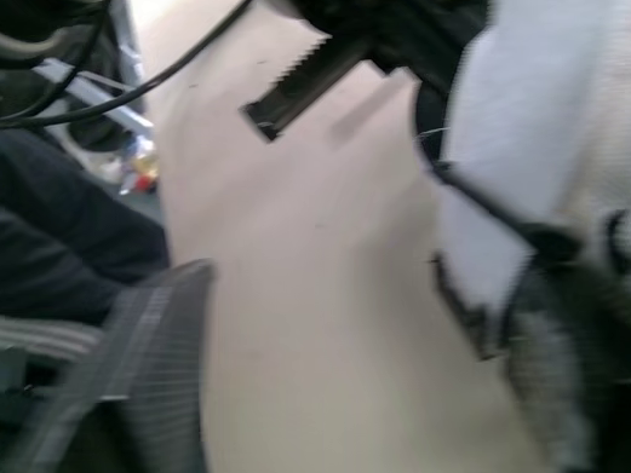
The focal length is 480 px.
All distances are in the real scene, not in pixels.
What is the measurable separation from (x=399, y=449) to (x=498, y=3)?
0.116 meters

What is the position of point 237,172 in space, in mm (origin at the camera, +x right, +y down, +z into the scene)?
(-36, -30, 222)

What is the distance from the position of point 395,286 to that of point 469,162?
73mm

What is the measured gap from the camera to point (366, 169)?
0.181 m

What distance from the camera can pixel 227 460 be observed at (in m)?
0.168

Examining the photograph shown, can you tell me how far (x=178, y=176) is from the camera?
0.247 m

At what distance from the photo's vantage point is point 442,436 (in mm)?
129

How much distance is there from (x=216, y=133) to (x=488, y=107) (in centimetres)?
18.3

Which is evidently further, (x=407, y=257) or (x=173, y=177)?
(x=173, y=177)

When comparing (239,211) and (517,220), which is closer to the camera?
(517,220)

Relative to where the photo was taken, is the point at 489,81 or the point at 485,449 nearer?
the point at 489,81

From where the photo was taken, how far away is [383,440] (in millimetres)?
139

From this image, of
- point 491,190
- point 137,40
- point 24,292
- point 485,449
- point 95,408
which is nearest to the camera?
point 95,408

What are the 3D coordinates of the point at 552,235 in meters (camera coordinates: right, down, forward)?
(0.039, 0.000, 0.077)

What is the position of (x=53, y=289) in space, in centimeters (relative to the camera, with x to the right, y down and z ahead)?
(-34.8, 7.1, 62.6)

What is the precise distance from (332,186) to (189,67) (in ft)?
0.486

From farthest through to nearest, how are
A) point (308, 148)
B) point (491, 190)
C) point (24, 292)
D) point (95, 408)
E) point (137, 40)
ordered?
point (24, 292) → point (137, 40) → point (308, 148) → point (491, 190) → point (95, 408)

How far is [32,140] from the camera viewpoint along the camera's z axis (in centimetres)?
70.0

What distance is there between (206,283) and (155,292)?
20 millimetres

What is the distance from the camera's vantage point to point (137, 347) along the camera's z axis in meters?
0.068

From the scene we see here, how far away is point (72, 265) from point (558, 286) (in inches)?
27.69

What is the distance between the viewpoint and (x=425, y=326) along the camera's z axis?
0.143 m

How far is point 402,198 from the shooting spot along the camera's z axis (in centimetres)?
16.6
